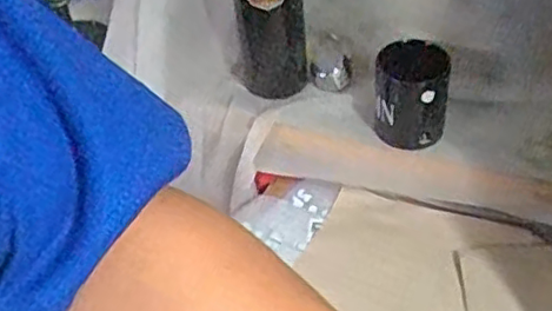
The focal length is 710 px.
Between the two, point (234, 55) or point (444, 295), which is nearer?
point (444, 295)

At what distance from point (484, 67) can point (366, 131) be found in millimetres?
166

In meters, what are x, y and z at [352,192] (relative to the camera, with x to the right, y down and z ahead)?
(0.098, 0.047, 0.900)

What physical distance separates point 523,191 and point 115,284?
57.3 centimetres

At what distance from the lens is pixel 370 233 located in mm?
888

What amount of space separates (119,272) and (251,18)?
62.3 cm

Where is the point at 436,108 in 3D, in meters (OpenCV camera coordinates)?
(0.174, -0.051, 0.760)

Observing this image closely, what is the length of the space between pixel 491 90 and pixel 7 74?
68.7 centimetres

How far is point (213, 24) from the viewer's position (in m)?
0.918

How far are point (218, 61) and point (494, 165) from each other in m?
0.371

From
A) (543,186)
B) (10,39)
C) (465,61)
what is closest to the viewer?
(10,39)

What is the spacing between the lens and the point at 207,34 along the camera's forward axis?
92.4 centimetres

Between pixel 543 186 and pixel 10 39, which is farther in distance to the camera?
pixel 543 186

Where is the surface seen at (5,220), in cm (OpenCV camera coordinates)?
(-9.9, 2.5, 27.9)

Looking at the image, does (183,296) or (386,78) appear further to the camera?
(386,78)

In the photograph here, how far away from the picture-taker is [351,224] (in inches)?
35.60

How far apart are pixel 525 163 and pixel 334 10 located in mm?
308

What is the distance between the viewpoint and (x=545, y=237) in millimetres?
815

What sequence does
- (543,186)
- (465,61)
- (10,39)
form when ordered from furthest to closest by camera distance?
(465,61) → (543,186) → (10,39)

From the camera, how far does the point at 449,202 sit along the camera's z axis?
835mm

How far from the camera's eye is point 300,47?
34.96 inches

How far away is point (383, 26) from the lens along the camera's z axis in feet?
2.862

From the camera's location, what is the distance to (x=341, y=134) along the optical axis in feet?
2.776
